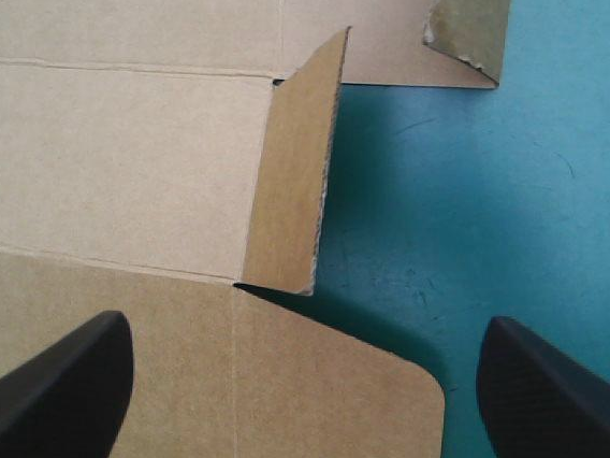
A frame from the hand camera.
The bare teal-green cover seen at (517, 192) is how far from the camera? Measure in centimeters.
=> about 23.3 cm
Not the pixel distance, the real one: how far is the surface at (562, 136) from the bare teal-green cover seen at (517, 192)? Measure in centimeters.
=> about 2.9 cm
distance from camera to the surface at (406, 370)? Measure in centimeters.
=> about 25.0 cm
How far is the surface at (562, 136) from where the picture was taken? Measure in centimeters.
=> about 22.5 cm
Answer this for the image: the surface at (605, 359) closer to the camera than the surface at (180, 249)? Answer yes or no.
=> yes
What's the distance between the surface at (180, 249) and the surface at (232, 127)? Measure in centimeters.
=> about 7.0 cm
